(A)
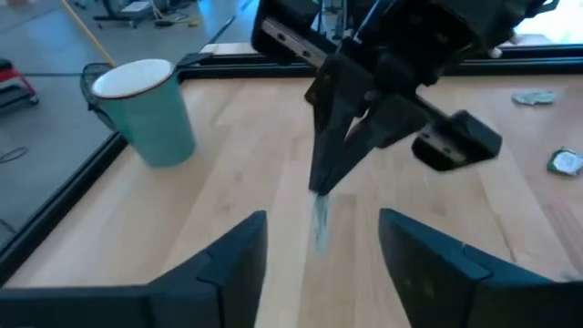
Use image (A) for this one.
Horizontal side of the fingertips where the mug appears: left
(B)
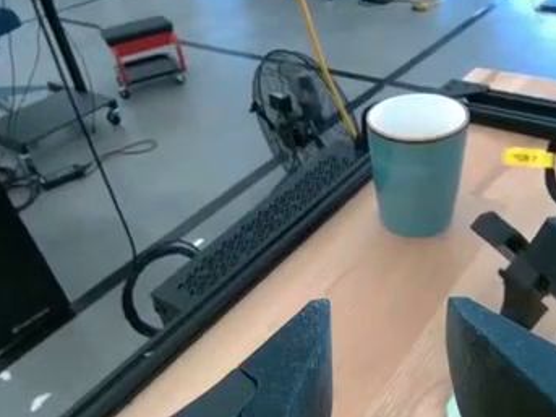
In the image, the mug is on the right.
